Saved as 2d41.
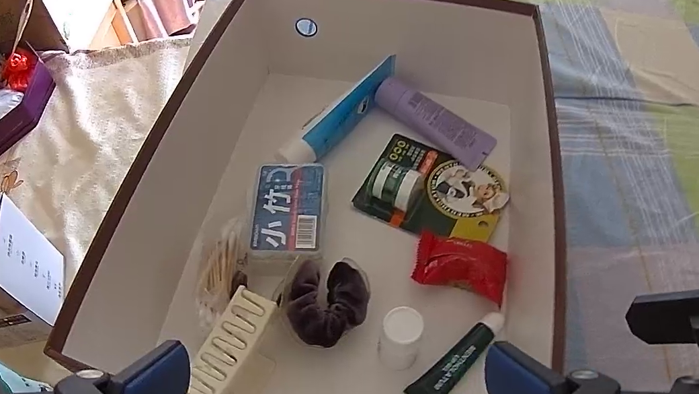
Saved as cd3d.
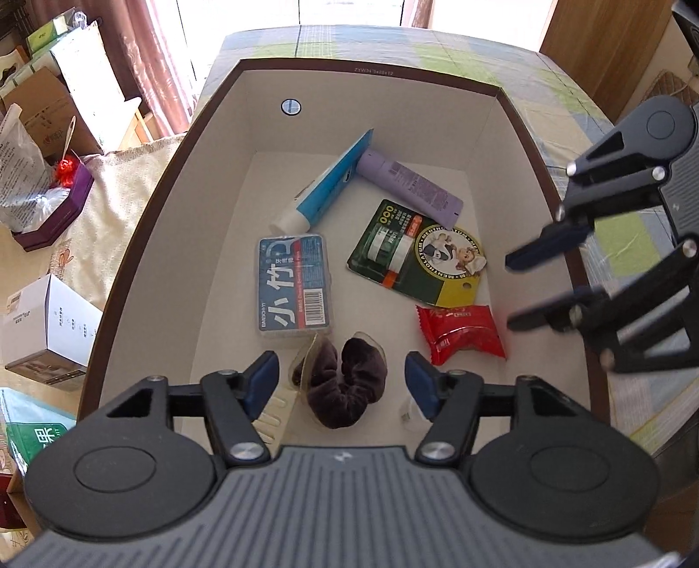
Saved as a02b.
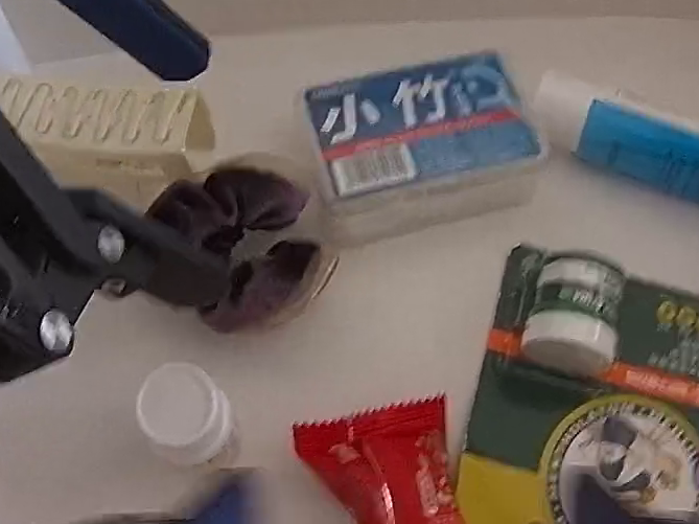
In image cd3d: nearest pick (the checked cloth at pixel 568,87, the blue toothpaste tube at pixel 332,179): The blue toothpaste tube.
